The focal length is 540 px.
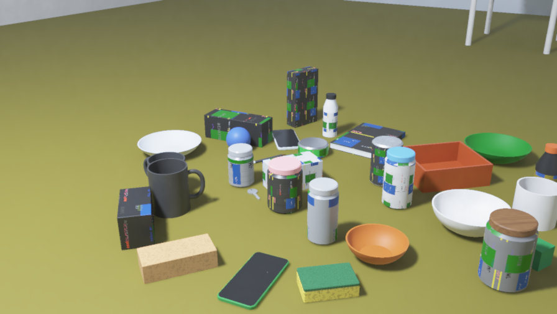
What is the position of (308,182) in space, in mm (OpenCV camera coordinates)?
(73, 61, 1302)

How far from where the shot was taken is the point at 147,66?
243.2 centimetres

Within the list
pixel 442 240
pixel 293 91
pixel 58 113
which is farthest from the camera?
pixel 58 113

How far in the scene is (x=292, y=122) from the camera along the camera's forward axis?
1.700 metres

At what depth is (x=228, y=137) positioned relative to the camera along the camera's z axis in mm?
1497

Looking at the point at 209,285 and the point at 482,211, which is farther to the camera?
the point at 482,211

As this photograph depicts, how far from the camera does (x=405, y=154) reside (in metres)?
1.169

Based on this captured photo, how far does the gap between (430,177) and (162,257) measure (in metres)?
0.658

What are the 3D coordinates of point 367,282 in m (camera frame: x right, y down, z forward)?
(0.161, 0.226, 0.968)

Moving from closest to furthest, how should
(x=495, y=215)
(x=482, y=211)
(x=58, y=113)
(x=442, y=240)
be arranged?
(x=495, y=215) < (x=442, y=240) < (x=482, y=211) < (x=58, y=113)

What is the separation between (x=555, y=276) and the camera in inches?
38.65

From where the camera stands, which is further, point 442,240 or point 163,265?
point 442,240

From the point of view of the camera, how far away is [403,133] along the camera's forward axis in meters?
1.607

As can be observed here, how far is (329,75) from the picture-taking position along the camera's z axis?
227.7cm

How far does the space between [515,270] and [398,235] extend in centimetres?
22.3

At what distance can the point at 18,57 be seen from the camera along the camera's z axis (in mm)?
2616

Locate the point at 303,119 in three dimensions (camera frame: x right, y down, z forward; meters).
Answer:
(0.078, -0.120, 1.707)

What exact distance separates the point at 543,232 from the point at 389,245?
0.339 meters

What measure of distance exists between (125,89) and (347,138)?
3.242 feet

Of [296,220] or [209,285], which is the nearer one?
[209,285]

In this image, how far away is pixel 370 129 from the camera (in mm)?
1635

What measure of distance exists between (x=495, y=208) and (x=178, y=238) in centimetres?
67.7

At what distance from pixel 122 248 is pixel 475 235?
0.705 metres
